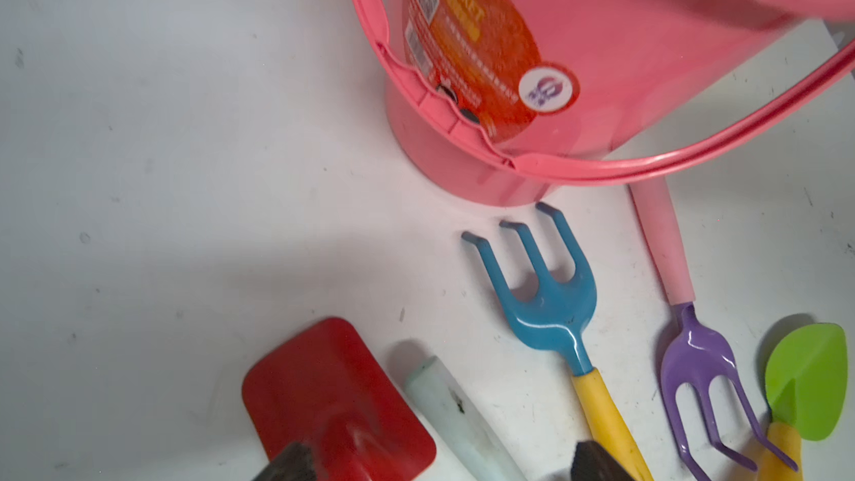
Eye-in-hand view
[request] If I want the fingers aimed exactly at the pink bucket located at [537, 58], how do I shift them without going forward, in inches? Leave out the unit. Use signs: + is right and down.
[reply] 1.3, -3.7
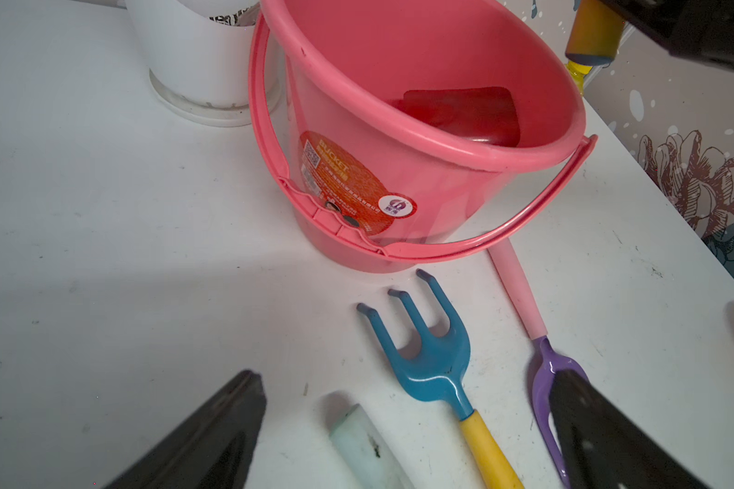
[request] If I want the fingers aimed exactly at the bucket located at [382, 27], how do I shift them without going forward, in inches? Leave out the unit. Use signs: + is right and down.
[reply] -0.9, -3.8
